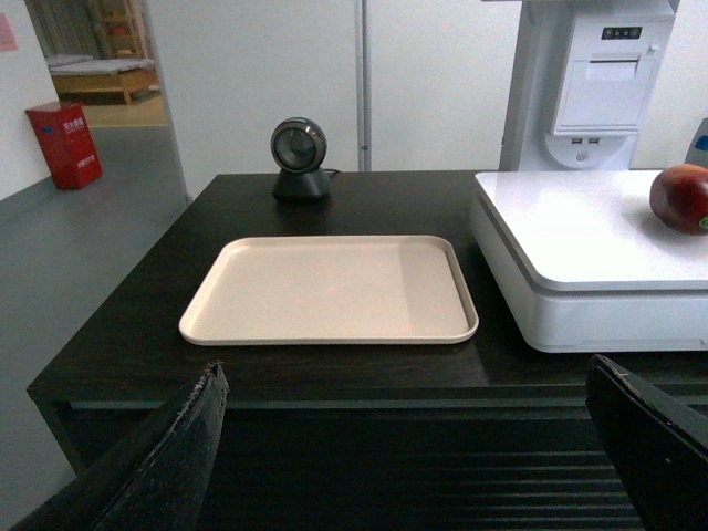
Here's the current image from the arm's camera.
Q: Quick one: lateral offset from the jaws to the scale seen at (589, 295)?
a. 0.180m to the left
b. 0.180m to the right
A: b. 0.180m to the right
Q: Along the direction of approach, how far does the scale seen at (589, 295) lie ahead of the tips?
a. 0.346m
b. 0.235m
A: b. 0.235m
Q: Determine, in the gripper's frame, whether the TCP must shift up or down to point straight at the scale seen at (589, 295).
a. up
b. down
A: b. down
